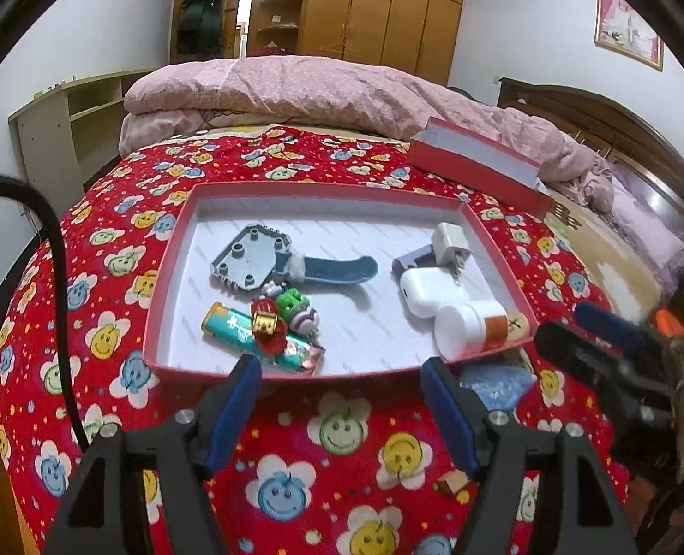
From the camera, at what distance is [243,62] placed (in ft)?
2.126

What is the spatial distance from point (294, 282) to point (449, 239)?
12.9 centimetres

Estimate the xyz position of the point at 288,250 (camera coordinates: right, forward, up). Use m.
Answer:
(-0.044, 0.232, 0.023)

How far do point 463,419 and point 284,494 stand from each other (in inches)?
4.42

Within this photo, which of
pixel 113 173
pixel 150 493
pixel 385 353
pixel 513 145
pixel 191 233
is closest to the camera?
pixel 150 493

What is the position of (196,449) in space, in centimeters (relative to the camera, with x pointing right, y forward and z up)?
(-4.1, 6.1, -4.8)

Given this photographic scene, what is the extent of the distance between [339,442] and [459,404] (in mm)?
94

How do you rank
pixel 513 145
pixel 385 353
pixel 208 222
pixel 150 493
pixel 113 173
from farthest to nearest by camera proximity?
pixel 513 145 > pixel 113 173 > pixel 208 222 > pixel 385 353 > pixel 150 493

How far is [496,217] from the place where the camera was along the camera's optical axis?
0.336 metres

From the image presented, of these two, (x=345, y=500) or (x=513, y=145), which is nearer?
(x=345, y=500)

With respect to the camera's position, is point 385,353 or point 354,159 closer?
point 385,353

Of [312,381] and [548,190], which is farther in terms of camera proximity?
[548,190]

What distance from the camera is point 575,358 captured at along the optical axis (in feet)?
0.293

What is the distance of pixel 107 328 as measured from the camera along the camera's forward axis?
155 mm

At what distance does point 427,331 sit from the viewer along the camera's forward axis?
20.8 cm

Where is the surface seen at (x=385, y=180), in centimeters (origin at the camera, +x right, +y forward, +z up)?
(6.4, 39.7, 14.4)

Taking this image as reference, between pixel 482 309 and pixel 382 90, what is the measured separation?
0.745 meters

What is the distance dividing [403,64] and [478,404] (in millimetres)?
3269

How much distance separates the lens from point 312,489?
0.124 metres

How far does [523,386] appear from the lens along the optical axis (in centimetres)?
17.6

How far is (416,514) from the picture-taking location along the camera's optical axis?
0.389 feet

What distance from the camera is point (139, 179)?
328 mm

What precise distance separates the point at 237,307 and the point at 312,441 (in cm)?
10.4
